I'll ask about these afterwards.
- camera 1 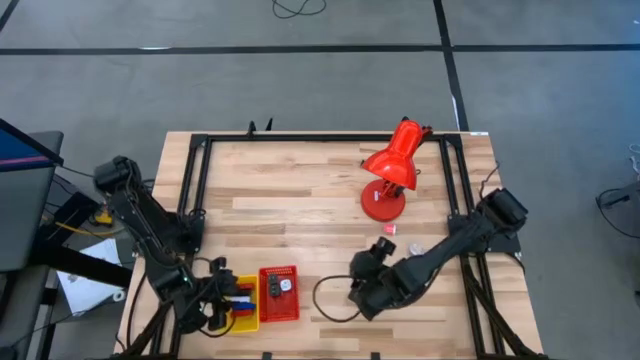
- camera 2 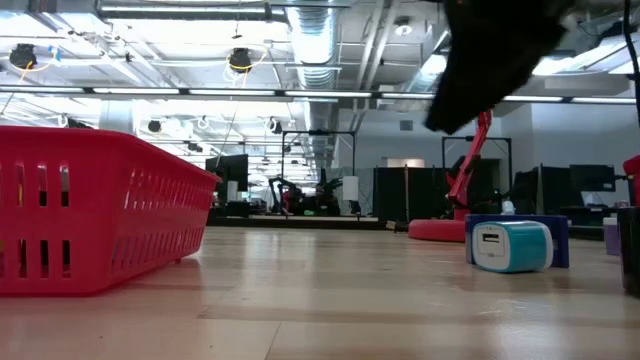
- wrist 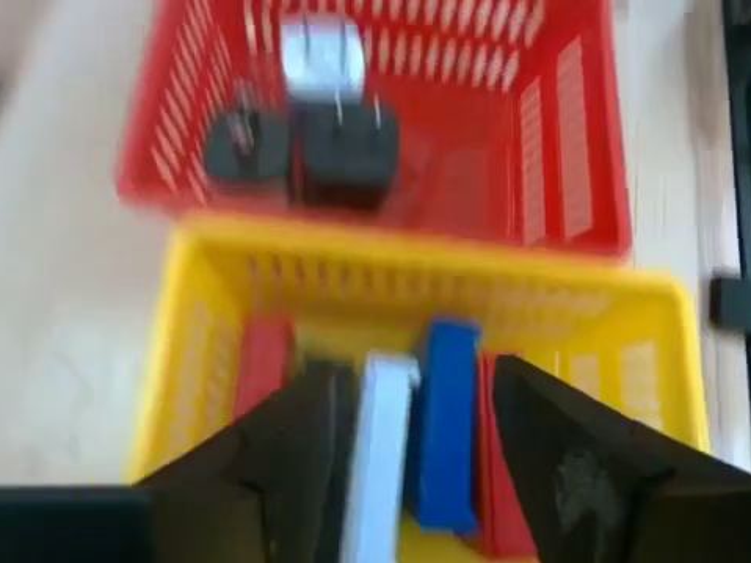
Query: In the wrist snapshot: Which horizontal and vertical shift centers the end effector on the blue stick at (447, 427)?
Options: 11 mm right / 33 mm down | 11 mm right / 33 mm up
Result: 11 mm right / 33 mm down
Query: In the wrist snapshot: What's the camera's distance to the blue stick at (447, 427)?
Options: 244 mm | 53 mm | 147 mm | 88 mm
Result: 147 mm
